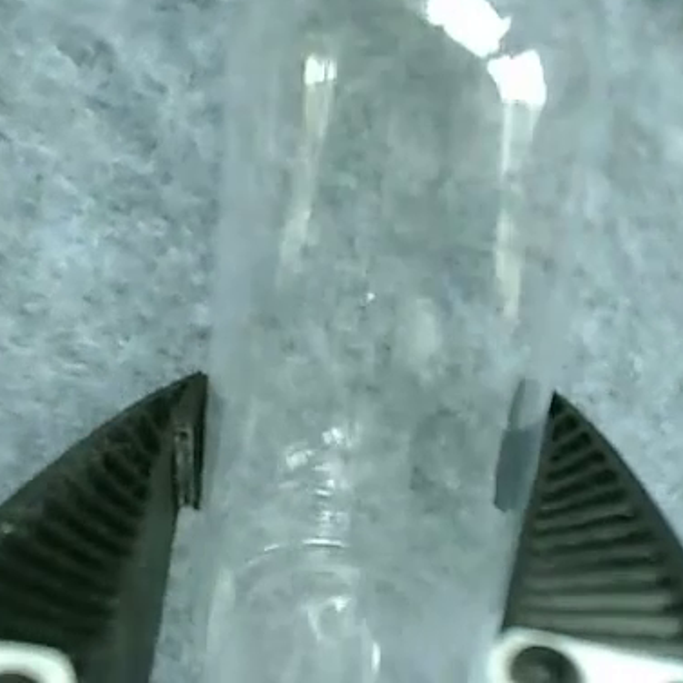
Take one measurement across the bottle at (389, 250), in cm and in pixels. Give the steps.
Actual size: about 5.0 cm
Edge pixels: (217, 240), (563, 261)
Apparent size = sqrt((563 - 217)^2 + (261 - 240)^2) = 347 px
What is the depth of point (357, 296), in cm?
11.3
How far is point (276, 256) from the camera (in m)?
0.112
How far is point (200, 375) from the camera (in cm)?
11.9
